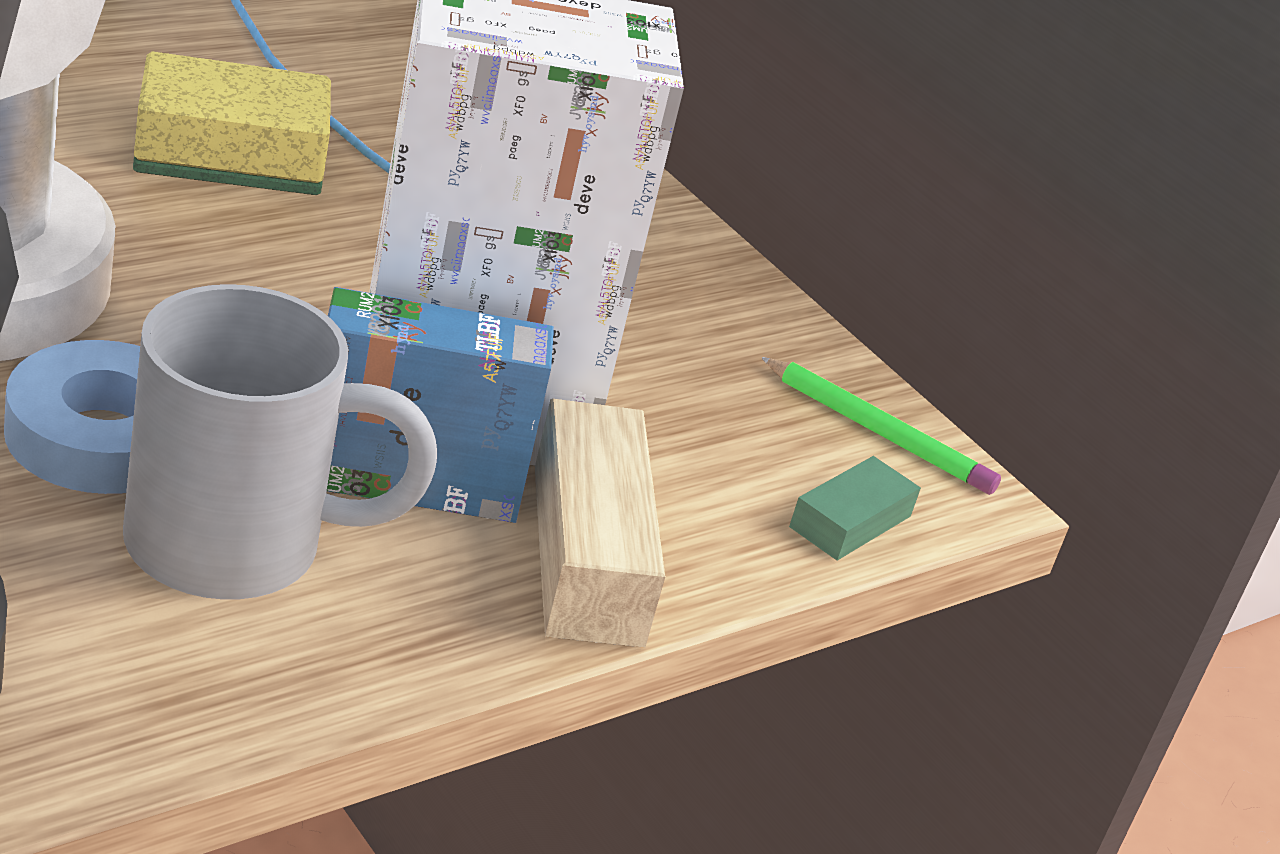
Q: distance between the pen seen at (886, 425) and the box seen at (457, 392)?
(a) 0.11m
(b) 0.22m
b
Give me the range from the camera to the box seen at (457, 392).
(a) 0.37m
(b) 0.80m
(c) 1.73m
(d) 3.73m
b
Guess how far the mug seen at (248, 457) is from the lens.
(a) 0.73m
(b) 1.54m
a
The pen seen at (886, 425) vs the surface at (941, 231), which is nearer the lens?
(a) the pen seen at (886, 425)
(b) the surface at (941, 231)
a
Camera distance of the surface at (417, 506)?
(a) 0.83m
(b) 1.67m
a
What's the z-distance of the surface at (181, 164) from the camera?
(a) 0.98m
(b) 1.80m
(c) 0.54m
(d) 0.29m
a
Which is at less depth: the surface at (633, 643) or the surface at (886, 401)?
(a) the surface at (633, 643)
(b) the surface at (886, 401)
a
